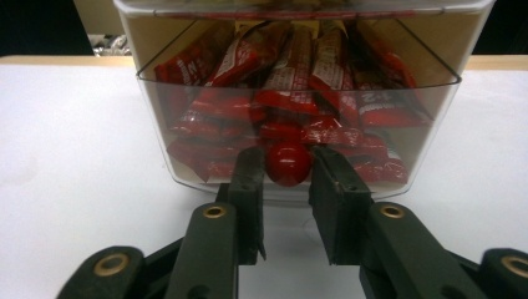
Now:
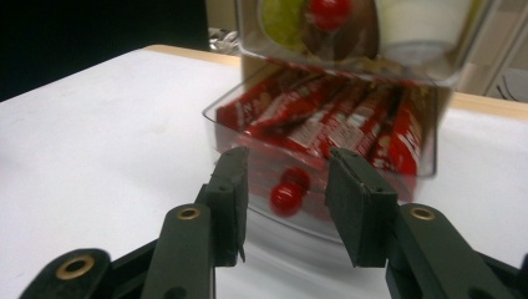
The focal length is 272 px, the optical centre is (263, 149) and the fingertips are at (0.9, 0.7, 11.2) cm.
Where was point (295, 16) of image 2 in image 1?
out of view
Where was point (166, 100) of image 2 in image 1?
[31, 129]
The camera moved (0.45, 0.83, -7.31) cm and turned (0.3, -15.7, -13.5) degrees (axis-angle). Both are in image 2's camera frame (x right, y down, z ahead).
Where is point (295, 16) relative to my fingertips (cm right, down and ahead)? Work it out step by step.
Same point in image 1: out of view, so can't triangulate
Depth ~ 14.0 cm
Right of the camera = (x - centre x) * depth / focal length = (295 - 263) * 14.0 / 272 = 1.6 cm
Down from the camera = (y - centre y) * depth / focal length = (16 - 149) * 14.0 / 272 = -6.8 cm
From the fingertips = (right, down, depth) - fingertips = (1.6, -6.8, 14.0) - (0.9, 0.7, 11.2) = (0.7, -7.5, 2.8) cm
Would the fingertips close on that exact spot? no
